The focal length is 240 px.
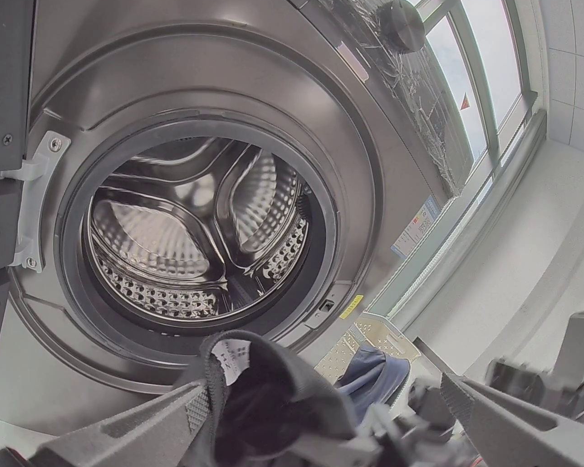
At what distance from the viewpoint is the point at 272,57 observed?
0.586ft

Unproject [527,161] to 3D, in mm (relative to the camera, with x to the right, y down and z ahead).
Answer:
(2384, -848, 1674)

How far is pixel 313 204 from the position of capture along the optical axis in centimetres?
28.0

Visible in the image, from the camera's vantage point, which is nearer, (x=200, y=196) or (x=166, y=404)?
(x=166, y=404)

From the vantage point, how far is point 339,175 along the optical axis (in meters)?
0.264

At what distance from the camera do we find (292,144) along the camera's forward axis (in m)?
0.223

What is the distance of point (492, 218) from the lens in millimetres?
1799

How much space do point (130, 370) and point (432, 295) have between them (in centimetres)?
226.6

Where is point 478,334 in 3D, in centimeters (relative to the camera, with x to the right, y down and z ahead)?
(173.6, 92.1, 165.2)

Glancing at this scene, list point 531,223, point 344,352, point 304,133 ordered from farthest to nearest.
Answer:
point 531,223, point 344,352, point 304,133

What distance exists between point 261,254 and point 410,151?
45.1cm

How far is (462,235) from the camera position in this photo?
5.996ft

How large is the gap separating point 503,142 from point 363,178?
99.32 inches

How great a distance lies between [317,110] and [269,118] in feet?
0.162

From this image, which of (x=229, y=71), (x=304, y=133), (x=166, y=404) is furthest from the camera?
(x=304, y=133)

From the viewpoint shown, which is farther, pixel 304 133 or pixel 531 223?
pixel 531 223

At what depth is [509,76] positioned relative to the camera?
1.332 meters

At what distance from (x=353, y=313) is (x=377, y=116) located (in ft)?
1.051

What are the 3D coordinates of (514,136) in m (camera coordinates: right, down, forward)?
(2.194, -1.083, 1.677)

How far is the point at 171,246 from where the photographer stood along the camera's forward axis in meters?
0.524

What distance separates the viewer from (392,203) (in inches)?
12.06

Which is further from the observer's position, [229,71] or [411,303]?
[411,303]

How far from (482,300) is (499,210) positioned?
3.012 ft
